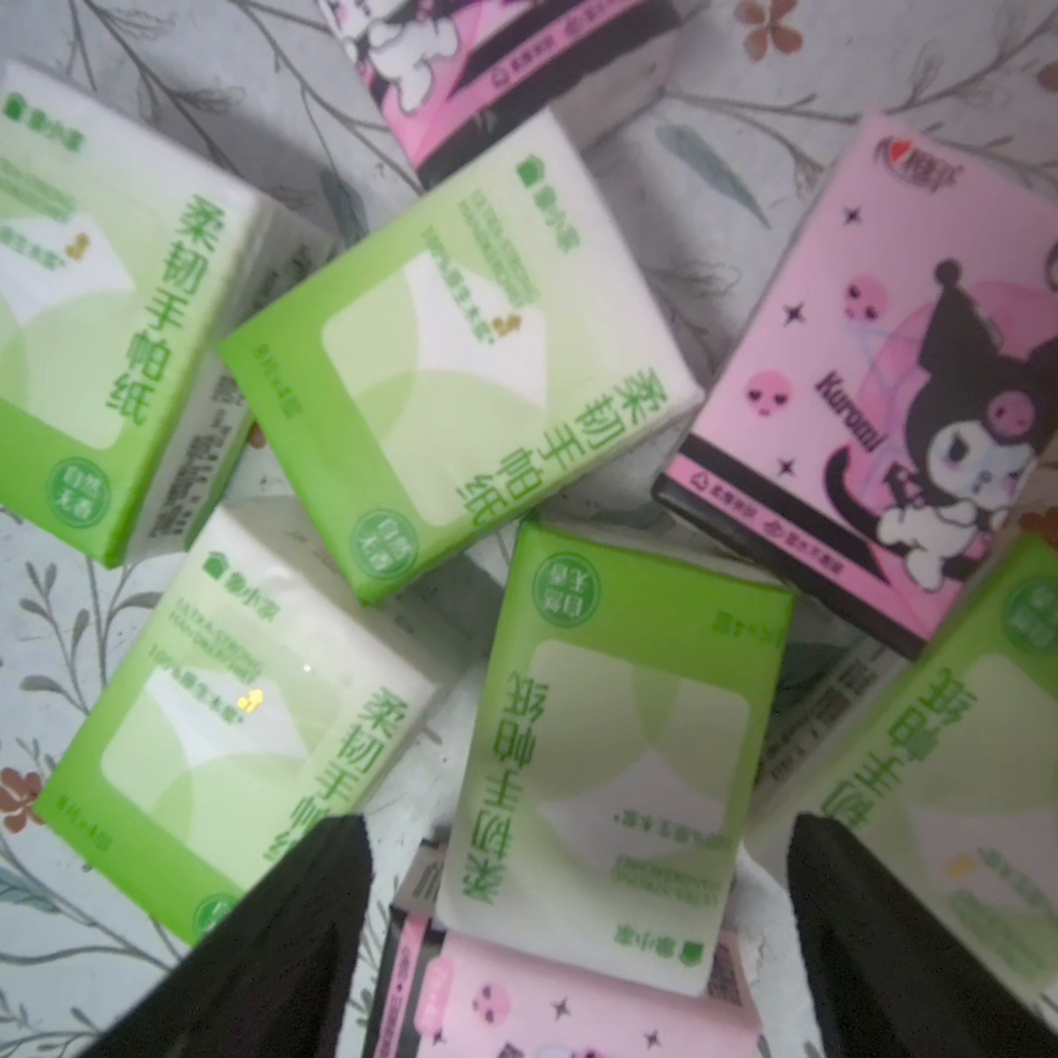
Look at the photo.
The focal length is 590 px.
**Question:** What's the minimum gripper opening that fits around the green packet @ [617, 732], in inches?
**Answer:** 2.0 inches

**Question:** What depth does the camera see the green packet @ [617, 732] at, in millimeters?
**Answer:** 106 millimeters

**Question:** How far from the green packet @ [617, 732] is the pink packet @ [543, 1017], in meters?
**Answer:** 0.054 meters

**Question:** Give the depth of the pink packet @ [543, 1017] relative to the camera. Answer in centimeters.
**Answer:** 11.1 centimeters

